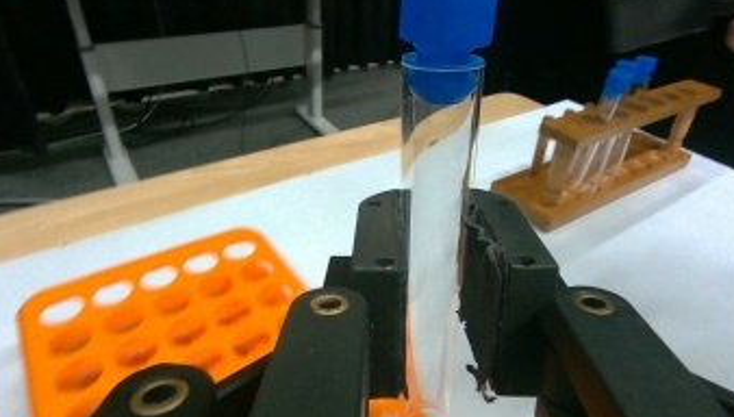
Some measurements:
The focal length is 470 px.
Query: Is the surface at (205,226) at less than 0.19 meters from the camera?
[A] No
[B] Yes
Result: A
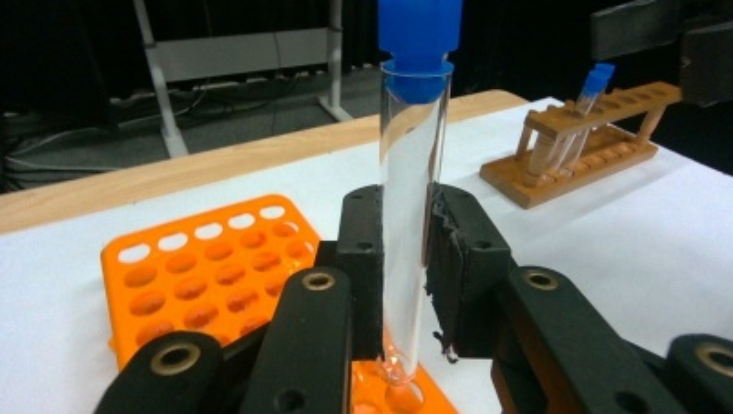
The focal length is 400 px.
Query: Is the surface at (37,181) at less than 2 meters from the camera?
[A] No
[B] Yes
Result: B
